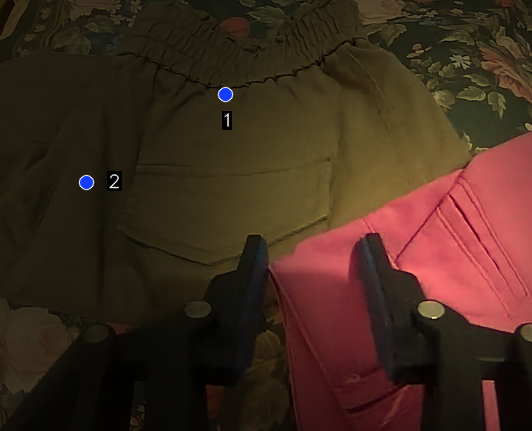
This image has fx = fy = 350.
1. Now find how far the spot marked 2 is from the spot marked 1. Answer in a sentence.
The estimated distance from the spot marked 2 to the spot marked 1 is 0.100 m.
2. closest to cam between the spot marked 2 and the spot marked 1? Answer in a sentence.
Between the spot marked 2 and the spot marked 1, the one more in the foreground is the spot marked 2.
